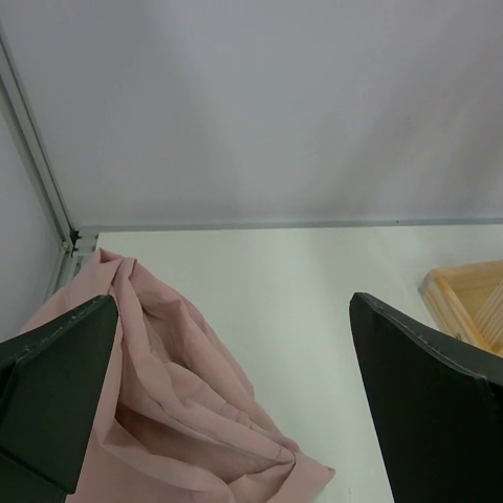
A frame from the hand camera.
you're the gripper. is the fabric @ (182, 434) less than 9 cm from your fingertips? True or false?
False
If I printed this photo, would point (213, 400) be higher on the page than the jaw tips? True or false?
False
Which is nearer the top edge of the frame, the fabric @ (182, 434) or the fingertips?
The fingertips
